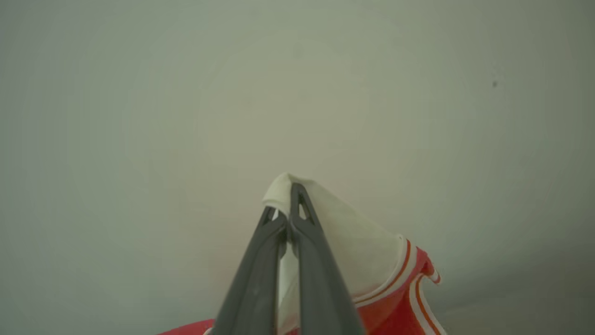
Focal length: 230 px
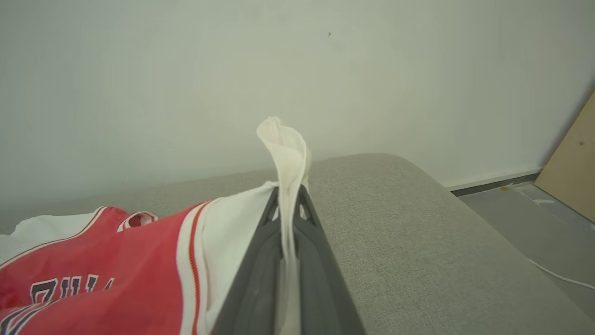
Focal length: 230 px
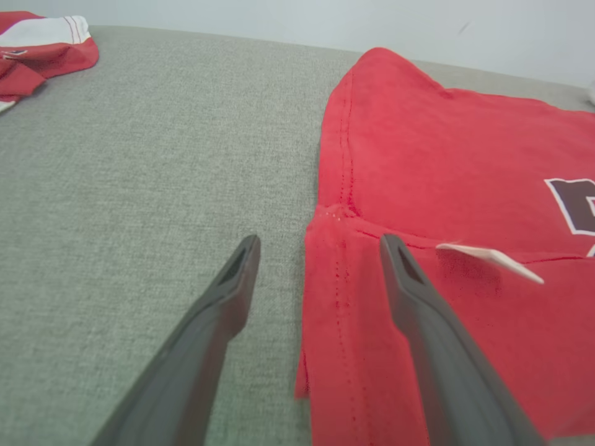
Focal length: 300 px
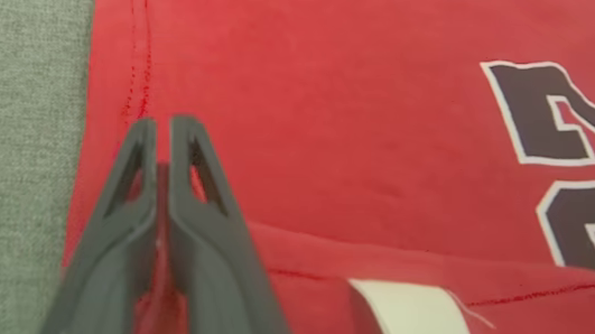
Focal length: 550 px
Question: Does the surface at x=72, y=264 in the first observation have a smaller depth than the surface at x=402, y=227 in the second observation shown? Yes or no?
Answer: No

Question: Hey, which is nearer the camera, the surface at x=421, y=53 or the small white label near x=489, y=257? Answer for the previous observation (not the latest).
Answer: The small white label near x=489, y=257

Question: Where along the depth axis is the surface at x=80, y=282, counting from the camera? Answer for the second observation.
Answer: Roughly 241 millimeters

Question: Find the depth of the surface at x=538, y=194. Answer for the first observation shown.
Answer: Roughly 312 millimeters

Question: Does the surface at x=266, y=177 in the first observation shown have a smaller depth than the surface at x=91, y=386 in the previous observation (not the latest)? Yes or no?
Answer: No

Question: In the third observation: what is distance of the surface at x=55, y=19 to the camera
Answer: Roughly 263 millimeters

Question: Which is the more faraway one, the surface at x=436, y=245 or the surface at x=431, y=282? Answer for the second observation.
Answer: The surface at x=436, y=245

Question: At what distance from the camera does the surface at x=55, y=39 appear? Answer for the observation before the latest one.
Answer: Roughly 247 millimeters

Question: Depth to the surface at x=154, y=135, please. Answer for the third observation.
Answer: Roughly 183 millimeters

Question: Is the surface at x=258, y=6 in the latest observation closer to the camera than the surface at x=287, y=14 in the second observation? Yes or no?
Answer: Yes

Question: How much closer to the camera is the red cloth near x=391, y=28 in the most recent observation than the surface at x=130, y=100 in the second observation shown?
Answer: 211 millimeters

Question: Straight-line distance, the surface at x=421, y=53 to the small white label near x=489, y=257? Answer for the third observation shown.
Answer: Roughly 458 millimeters

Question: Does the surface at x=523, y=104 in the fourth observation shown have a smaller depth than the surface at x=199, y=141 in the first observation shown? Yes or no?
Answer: Yes

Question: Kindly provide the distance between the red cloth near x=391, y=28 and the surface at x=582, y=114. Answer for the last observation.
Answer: Roughly 78 millimeters

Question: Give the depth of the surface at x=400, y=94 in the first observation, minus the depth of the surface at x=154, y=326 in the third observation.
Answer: 184 millimeters

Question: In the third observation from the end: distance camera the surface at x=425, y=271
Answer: Roughly 244 millimeters

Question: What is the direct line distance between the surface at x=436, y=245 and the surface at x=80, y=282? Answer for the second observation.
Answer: Roughly 411 millimeters

